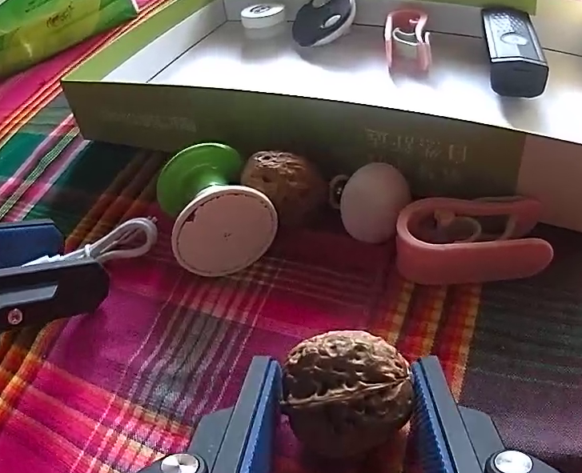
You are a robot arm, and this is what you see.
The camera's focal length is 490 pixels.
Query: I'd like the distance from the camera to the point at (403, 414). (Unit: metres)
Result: 0.102
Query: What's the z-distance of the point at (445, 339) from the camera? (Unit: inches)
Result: 5.2
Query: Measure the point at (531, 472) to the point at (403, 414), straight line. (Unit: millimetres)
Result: 36
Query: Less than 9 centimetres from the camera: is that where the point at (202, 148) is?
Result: No
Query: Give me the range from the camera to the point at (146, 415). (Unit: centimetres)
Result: 13.1
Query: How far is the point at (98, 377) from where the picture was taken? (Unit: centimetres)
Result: 14.3
